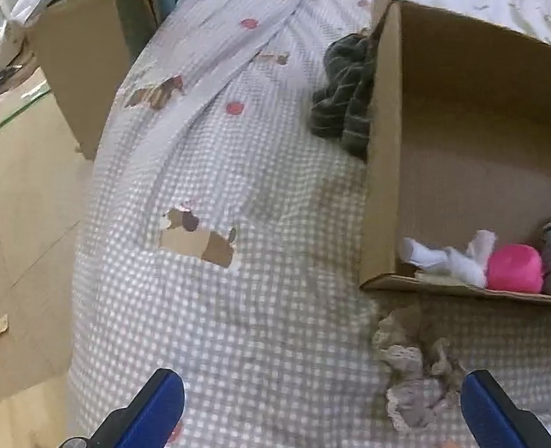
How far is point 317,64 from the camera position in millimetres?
420

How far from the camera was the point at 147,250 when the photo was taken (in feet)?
0.884

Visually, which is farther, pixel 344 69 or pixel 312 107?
pixel 312 107

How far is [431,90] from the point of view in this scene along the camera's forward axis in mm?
277

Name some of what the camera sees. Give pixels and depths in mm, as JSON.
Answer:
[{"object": "checked bedspread", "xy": [267, 315], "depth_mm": 223}, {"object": "cardboard panel", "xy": [85, 55], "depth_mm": 647}, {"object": "wooden floor", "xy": [18, 246], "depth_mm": 935}]

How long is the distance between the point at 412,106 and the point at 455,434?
26.1 cm

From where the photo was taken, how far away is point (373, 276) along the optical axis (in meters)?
0.188

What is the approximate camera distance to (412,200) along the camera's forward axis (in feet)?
0.868

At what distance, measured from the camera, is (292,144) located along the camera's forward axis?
329mm

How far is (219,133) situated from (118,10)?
0.319 metres

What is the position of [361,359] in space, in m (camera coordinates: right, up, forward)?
(0.050, -0.080, 0.196)

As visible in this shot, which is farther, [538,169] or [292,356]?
[538,169]

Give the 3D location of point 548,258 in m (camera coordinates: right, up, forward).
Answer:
(0.207, -0.021, 0.215)

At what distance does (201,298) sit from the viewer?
0.782ft

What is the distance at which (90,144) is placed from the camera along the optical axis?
92.7cm

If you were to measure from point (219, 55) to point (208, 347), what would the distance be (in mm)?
351

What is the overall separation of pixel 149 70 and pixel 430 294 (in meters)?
0.415

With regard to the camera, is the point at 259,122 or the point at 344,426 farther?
the point at 259,122
